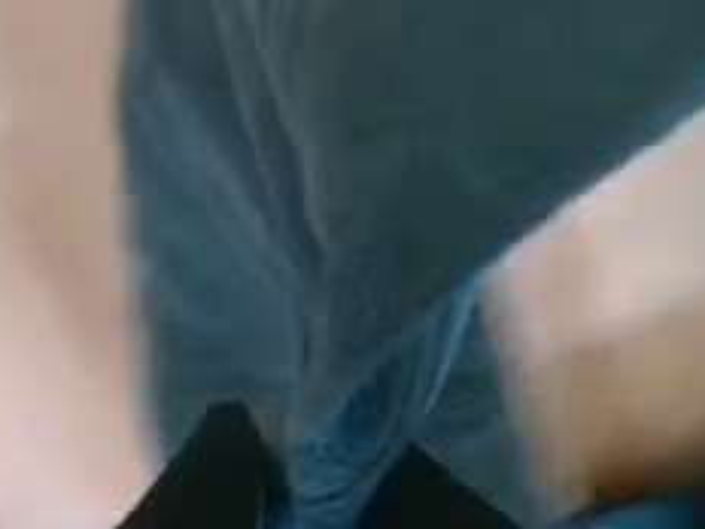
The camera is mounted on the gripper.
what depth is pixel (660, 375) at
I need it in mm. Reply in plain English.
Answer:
The estimated depth of pixel (660, 375) from the camera is 331 mm.
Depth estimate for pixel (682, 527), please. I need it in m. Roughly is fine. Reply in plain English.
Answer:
The camera is separated from pixel (682, 527) by 0.33 m.
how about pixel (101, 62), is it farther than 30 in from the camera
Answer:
no
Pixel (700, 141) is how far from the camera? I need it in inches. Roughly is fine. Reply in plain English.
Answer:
The distance between the lens and pixel (700, 141) is 12 in.
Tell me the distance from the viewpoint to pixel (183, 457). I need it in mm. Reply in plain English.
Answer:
From the lens, pixel (183, 457) is about 87 mm away.
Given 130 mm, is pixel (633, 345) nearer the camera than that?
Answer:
no
